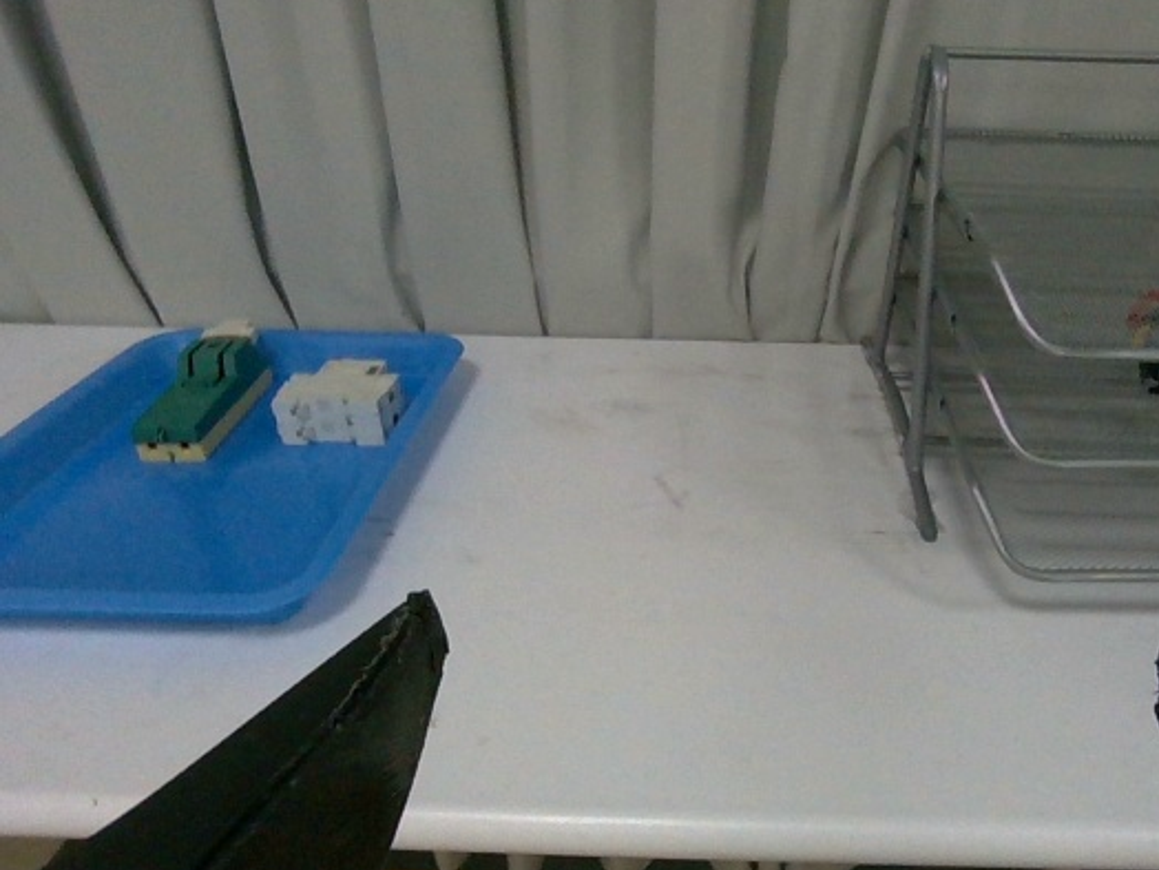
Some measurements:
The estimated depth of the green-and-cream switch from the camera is 61 cm.
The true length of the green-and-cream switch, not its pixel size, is 12 cm.
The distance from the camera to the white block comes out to 59 cm.
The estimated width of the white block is 8 cm.
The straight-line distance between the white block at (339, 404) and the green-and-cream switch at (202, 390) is 11 cm.
